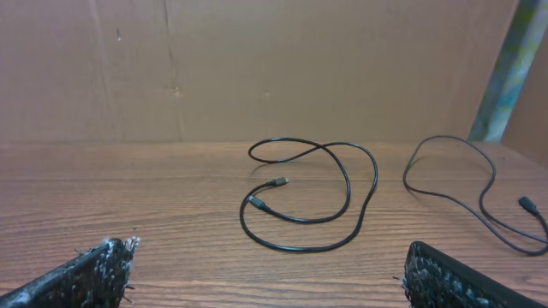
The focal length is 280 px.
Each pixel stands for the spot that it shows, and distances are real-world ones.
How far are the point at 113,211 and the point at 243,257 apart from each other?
21.5 centimetres

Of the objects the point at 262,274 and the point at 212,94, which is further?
the point at 212,94

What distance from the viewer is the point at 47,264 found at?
31.6 centimetres

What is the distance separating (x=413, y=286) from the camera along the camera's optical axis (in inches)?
3.52

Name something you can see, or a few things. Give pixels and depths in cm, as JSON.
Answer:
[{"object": "brown cardboard wall", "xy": [257, 68], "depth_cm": 57.4}]

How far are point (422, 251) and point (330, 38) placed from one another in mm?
537

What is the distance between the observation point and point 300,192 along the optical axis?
0.454 m

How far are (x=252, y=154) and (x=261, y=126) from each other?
8.0 centimetres

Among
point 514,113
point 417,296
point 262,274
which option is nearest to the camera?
point 417,296

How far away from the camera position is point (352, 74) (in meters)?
0.581

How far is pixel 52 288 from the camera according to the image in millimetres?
62

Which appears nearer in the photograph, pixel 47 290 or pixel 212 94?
pixel 47 290

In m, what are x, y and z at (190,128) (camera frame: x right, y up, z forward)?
(-0.183, 0.054, 0.627)

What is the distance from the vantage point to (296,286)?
0.295 m

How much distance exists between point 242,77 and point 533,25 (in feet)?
1.940

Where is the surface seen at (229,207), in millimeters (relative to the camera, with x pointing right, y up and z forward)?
(-63, -83, 417)

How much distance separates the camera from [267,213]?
0.405 metres

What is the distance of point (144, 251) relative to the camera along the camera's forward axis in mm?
338
